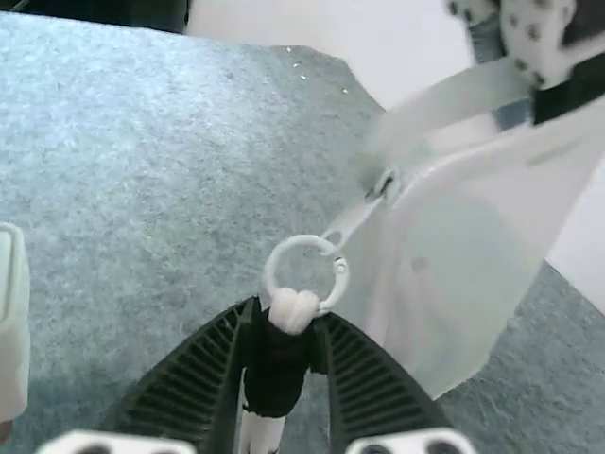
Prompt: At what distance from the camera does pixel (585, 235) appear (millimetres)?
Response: 449 millimetres

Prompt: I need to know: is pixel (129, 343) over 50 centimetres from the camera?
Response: No

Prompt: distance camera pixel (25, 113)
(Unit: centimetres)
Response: 33.5 centimetres

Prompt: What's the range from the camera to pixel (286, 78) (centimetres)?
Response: 51.7 centimetres

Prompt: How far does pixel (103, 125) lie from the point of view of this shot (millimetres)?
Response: 356 millimetres

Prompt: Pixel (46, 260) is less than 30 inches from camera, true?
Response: Yes

